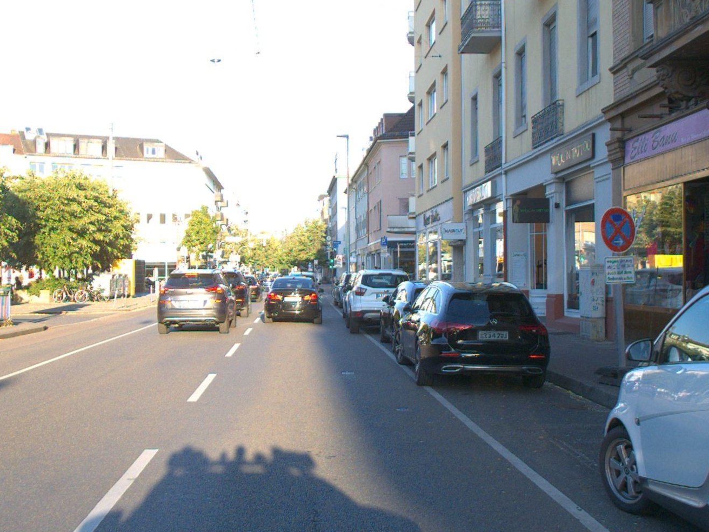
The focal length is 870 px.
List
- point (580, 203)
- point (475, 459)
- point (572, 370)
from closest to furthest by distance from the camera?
1. point (475, 459)
2. point (572, 370)
3. point (580, 203)

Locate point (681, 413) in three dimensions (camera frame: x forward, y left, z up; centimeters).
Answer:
(512, -188, -81)

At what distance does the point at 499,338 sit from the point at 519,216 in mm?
10850

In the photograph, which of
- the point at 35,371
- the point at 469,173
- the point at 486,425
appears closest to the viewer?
the point at 486,425

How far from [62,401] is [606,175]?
1229 centimetres

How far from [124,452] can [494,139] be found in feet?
75.2

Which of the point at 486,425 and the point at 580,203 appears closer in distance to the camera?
the point at 486,425

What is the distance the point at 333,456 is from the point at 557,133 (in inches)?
603

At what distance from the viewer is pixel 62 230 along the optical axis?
153ft

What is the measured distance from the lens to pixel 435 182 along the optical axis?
4335 cm

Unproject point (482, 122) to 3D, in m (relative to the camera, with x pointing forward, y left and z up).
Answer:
(30.61, -4.45, 4.76)

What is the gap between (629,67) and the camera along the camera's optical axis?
670 inches

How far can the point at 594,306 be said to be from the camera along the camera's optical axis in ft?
59.6

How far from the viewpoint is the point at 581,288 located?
740 inches

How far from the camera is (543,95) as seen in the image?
23.1m

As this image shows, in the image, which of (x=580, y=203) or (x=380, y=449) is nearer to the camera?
(x=380, y=449)

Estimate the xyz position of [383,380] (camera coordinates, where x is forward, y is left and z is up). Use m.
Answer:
(12.97, -0.43, -1.63)

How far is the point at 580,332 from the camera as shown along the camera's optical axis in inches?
787

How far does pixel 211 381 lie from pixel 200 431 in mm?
4138

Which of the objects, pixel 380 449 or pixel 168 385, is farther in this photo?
pixel 168 385

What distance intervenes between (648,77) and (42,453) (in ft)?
42.0

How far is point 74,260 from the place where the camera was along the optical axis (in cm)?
4779

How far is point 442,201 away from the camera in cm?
3891
